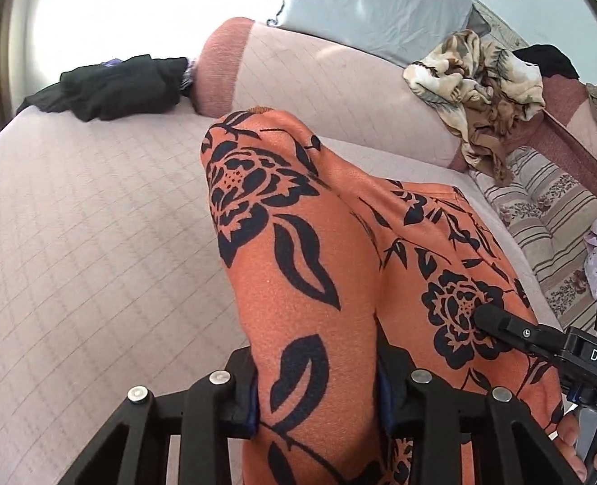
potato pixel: Potato not visible
the point at x=489, y=321 z-depth: 14 cm
the beige patterned cloth near x=480, y=79 depth: 62 cm
black garment position in the image: x=115, y=86
the point at x=143, y=122 range from camera: 44 cm
pixel of the quilted sofa cushion: x=93, y=224
